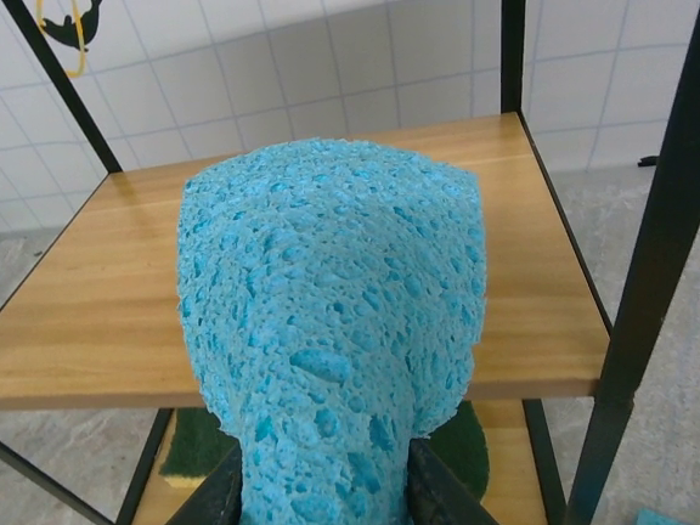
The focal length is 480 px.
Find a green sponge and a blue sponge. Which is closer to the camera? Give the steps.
Green sponge: pixel (201, 445), depth: about 33.3 cm
Blue sponge: pixel (333, 255), depth: about 8.9 cm
Compare the depths: 8.9 < 33.3
Answer: blue sponge
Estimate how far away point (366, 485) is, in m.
0.071
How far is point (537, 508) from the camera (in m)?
0.279
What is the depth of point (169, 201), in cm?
30.4
